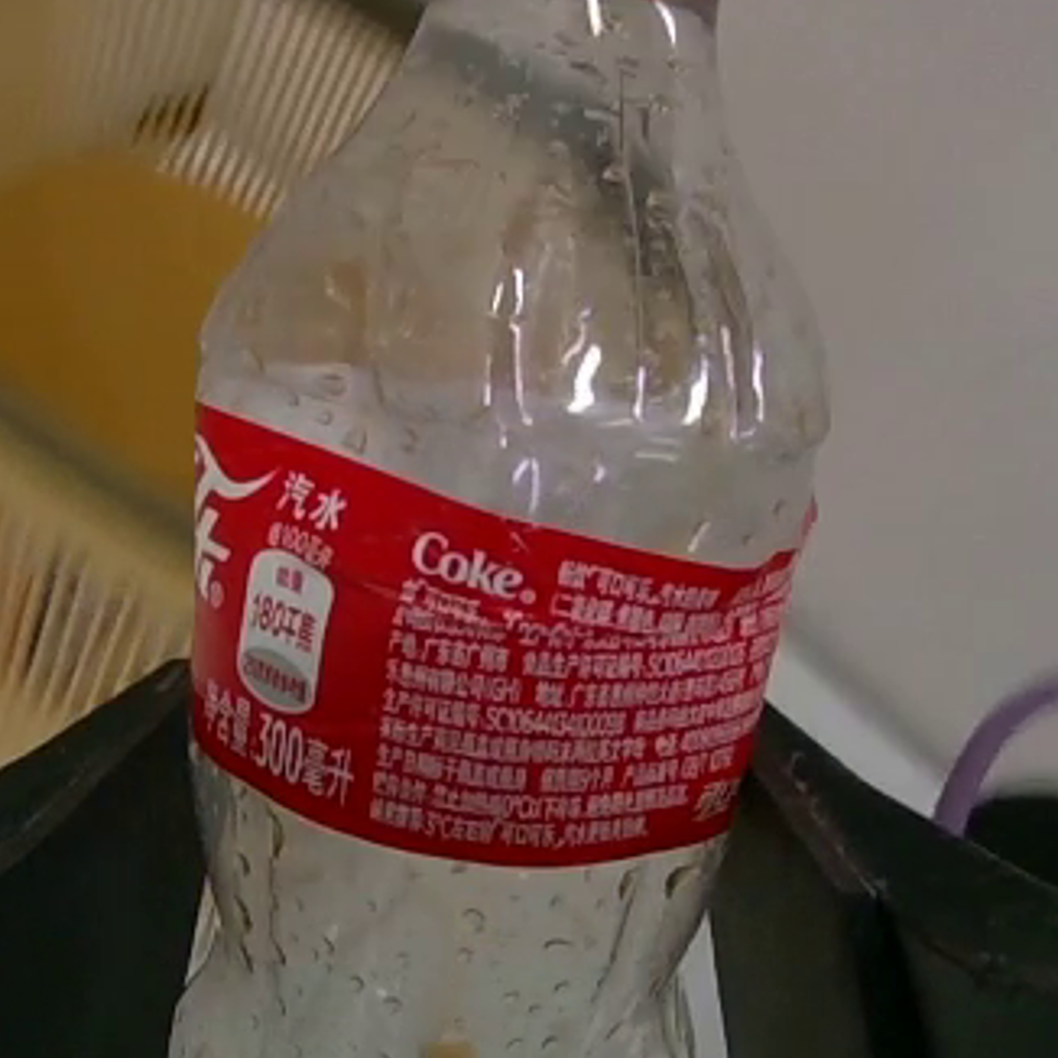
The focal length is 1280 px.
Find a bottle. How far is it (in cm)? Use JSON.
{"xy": [517, 410], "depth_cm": 9.2}
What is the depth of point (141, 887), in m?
0.118
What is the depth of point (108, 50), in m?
0.434
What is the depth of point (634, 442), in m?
0.094
